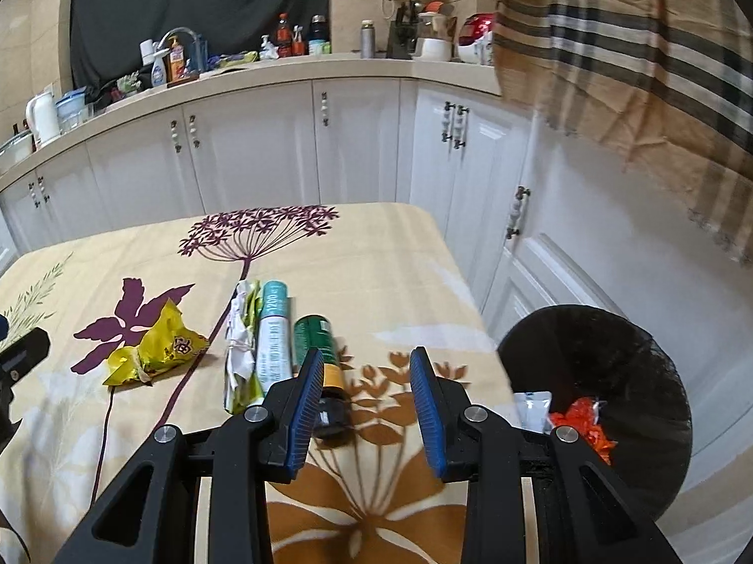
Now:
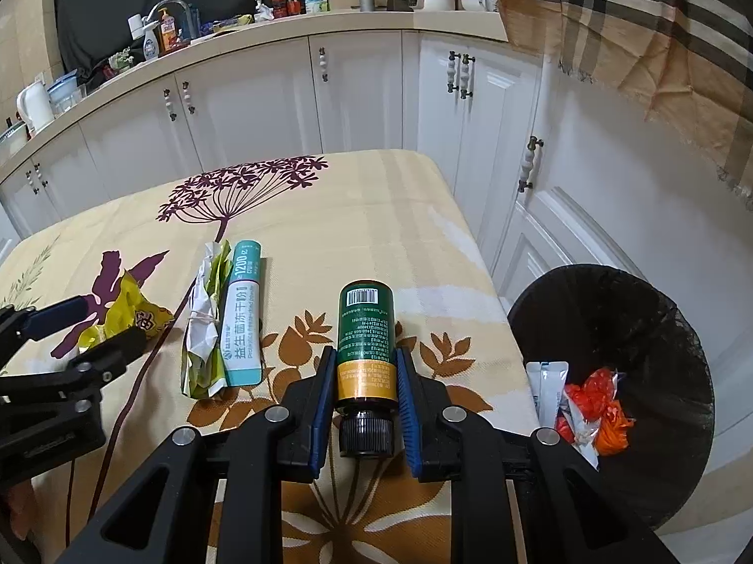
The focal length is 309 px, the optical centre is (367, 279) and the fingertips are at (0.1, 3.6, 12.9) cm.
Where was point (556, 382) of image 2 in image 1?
[540, 410]
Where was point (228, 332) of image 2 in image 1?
[263, 359]
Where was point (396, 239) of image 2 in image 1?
[400, 284]
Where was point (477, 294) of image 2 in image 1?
[470, 330]
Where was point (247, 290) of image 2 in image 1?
[279, 325]
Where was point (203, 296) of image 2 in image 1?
[240, 327]
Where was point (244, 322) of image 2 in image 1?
[278, 352]
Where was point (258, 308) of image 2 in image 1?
[288, 340]
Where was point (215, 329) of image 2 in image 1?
[251, 356]
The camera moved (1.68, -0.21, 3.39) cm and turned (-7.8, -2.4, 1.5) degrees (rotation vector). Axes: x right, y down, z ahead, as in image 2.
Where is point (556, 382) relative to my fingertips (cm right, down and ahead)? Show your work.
Same point in image 1: (540, 410)
Lens distortion: too large to triangulate
Depth ≈ 24.0 cm
Right of the camera ≈ 17.8 cm
Down from the camera ≈ 9.7 cm
Offset = (right, down, depth) − fingertips = (17.8, 9.7, 24.0) − (0.1, 3.6, 12.9) = (17.7, 6.1, 11.1) cm
Between the fingers? no
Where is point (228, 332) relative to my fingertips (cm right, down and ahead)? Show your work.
Same point in image 1: (263, 359)
Lens distortion: too large to triangulate
Depth ≈ 14.2 cm
Right of the camera ≈ -7.0 cm
Down from the camera ≈ 2.6 cm
Offset = (right, down, depth) − fingertips = (-7.0, 2.6, 14.2) − (0.1, 3.6, 12.9) = (-7.1, -1.0, 1.3) cm
Between the fingers? no
